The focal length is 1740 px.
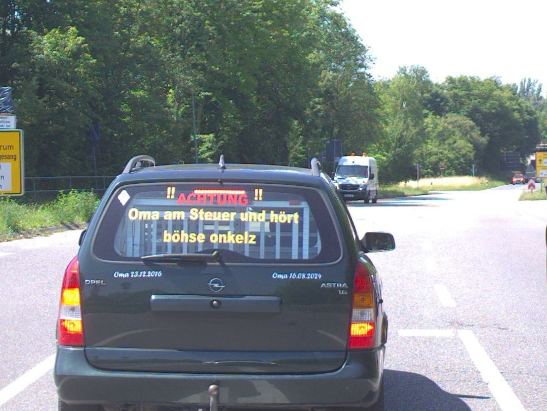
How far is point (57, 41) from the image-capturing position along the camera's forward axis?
67.3m

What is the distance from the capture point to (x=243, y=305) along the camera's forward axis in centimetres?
808

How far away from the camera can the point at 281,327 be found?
311 inches

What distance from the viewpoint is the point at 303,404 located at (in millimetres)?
8052

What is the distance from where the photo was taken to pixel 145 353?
8.12m

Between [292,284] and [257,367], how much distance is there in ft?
1.37

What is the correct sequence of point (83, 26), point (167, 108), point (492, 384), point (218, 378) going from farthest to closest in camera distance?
1. point (167, 108)
2. point (83, 26)
3. point (492, 384)
4. point (218, 378)

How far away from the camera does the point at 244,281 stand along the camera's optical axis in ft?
26.7

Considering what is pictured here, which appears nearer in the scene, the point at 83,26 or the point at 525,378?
the point at 525,378

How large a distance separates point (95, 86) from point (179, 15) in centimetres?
1187

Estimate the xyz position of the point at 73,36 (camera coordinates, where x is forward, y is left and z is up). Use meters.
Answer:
(66.87, 7.68, 6.43)

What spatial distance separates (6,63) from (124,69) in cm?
788

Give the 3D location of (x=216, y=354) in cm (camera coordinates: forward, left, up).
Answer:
(794, 26, -67)

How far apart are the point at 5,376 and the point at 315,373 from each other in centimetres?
439

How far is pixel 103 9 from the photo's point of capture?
233 ft

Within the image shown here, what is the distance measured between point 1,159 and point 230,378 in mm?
30167

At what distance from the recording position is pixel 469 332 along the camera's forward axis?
1517 centimetres

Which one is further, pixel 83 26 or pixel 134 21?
pixel 134 21

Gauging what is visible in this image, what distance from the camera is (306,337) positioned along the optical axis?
812 cm

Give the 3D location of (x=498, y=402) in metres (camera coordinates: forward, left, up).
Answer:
(10.90, -1.41, -1.22)

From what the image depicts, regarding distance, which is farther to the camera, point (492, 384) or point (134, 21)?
point (134, 21)

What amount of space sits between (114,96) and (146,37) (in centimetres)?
1090

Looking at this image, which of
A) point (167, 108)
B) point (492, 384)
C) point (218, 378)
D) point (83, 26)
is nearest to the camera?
point (218, 378)
